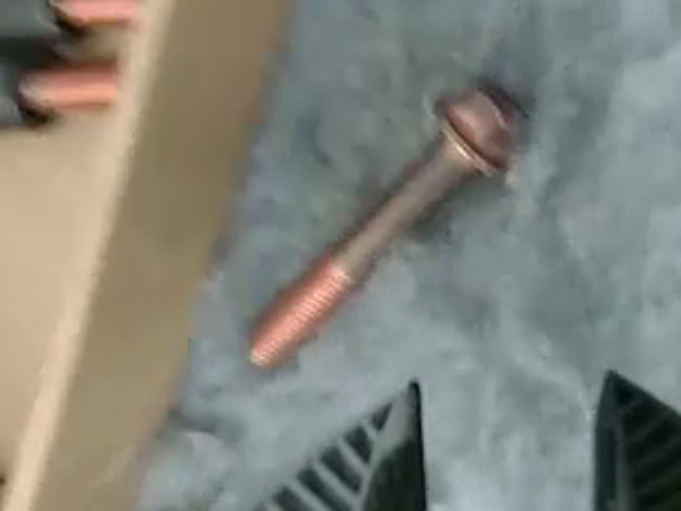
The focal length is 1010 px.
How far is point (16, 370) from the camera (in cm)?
22.5
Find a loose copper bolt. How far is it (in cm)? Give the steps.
Pixel: (388, 229)
Opposite edges: (279, 364), (507, 96)
Apparent span = sqrt((507 - 279)^2 + (364 - 96)^2) = 352 px
Physical span ≈ 7.0 cm
Depth = focal length * physical span / apparent span = 1010 * 7.0 / 352 = 20.1 cm
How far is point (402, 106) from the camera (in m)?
0.195
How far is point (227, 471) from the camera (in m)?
0.210
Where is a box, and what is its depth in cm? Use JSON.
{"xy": [43, 292], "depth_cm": 22.0}
